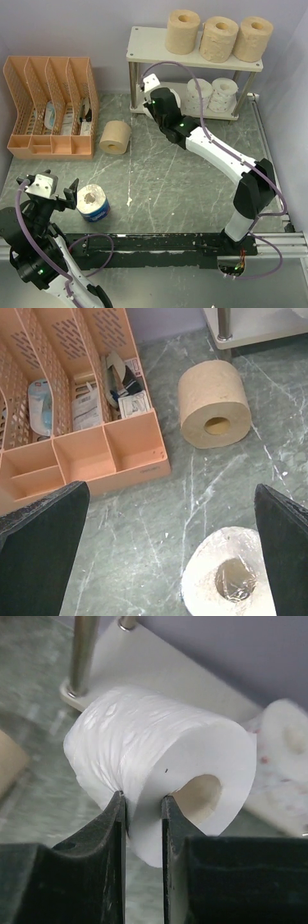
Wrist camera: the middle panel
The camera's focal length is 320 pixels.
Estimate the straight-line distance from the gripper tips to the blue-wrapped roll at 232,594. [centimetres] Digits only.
19.9

